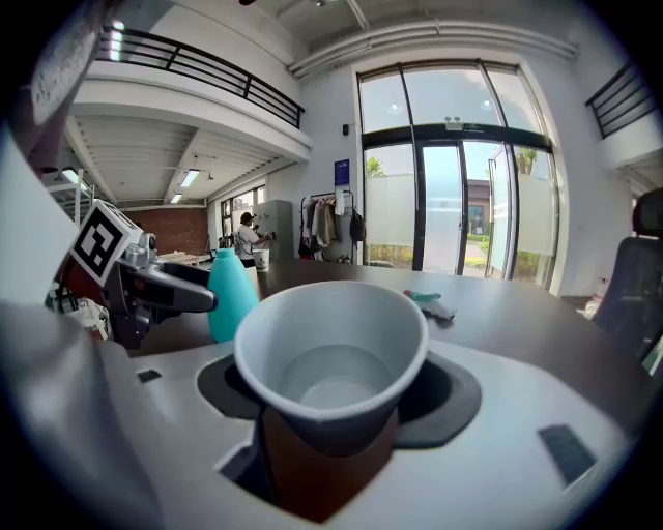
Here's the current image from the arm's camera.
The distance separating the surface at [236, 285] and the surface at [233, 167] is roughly 4.48 m.
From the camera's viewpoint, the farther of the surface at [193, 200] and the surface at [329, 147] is the surface at [193, 200].
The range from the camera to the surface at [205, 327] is 0.22 m.
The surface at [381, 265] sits 2.73 m from the camera.
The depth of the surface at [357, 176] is 2.37 m.
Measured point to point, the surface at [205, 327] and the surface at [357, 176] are 2.68 m apart.
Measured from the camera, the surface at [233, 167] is 3.17 m away.
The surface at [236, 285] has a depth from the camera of 0.18 m.
